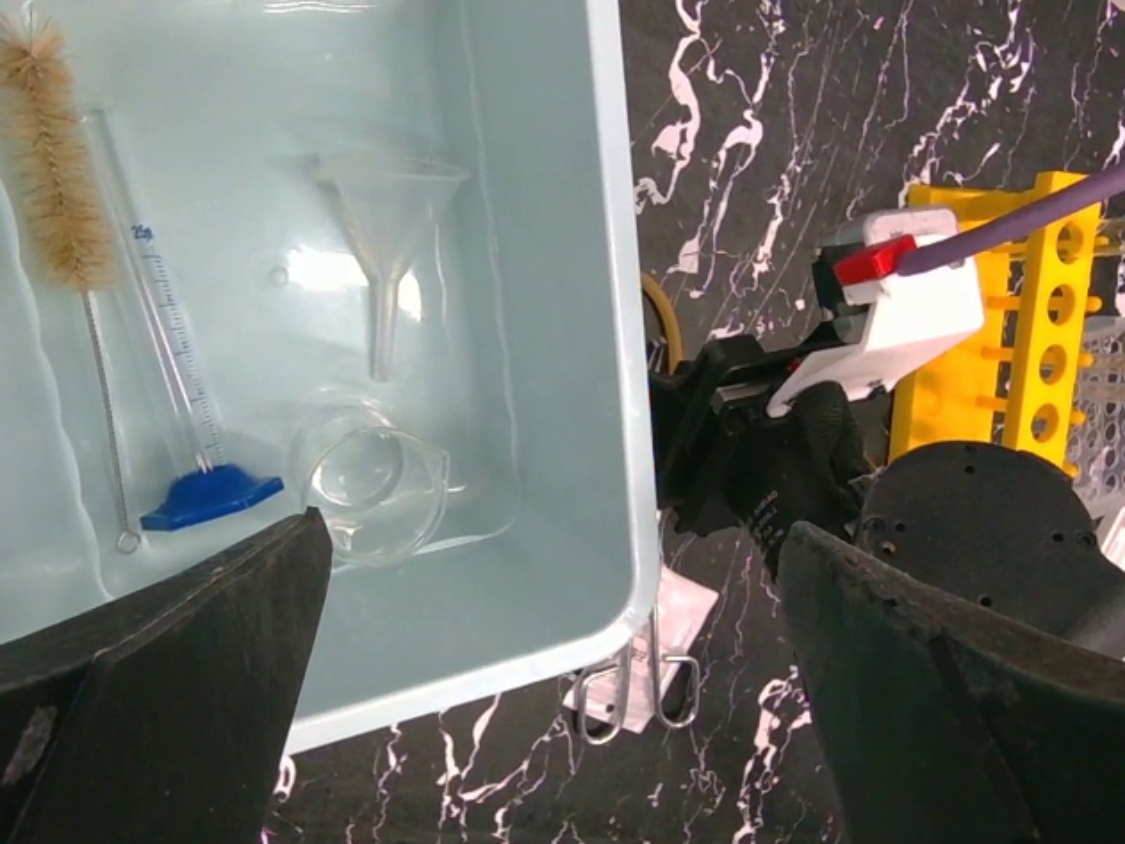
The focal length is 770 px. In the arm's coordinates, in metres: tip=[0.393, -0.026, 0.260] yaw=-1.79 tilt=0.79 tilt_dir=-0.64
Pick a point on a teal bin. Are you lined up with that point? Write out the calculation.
Teal bin: pixel (250, 88)
Where the gripper would land if lowered straight down: (363, 393)
Offset right in the image ≈ -0.043 m
Offset up in the image ≈ 0.132 m
Image right, in the arm's axes = (cos(yaw), sin(yaw)) = (cos(-1.79), sin(-1.79)) = (-0.217, -0.976)
Image up, in the arm's axes = (-sin(yaw), cos(yaw)) = (0.976, -0.217)
Move = offset right × image right + offset up × image up = -0.043 × (-0.217, -0.976) + 0.132 × (0.976, -0.217) = (0.138, 0.013) m
Target = tip + move = (0.393, -0.026) + (0.138, 0.013) = (0.531, -0.013) m
Distance to move = √(0.138² + 0.013²) = 0.139 m
Lined up (within 0.02 m)? 0.139 ≥ 0.02, so no
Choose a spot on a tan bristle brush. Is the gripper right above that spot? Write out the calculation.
Tan bristle brush: pixel (25, 70)
Where the gripper would land if lowered straight down: (363, 393)
Offset right in the image ≈ -0.116 m
Offset up in the image ≈ 0.122 m
Image right, in the arm's axes = (cos(yaw), sin(yaw)) = (cos(-1.79), sin(-1.79)) = (-0.217, -0.976)
Image up, in the arm's axes = (-sin(yaw), cos(yaw)) = (0.976, -0.217)
Move = offset right × image right + offset up × image up = -0.116 × (-0.217, -0.976) + 0.122 × (0.976, -0.217) = (0.144, 0.087) m
Target = tip + move = (0.393, -0.026) + (0.144, 0.087) = (0.537, 0.061) m
Distance to move = √(0.144² + 0.087²) = 0.168 m
Lined up (within 0.02 m)? 0.168 ≥ 0.02, so no
